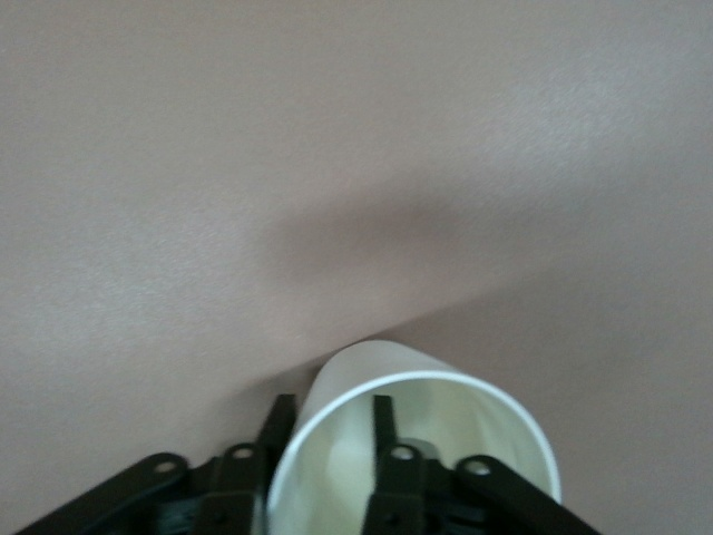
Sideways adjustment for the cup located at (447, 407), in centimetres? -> Right 4.6 cm.
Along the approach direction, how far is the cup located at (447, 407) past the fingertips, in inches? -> 0.6 in.
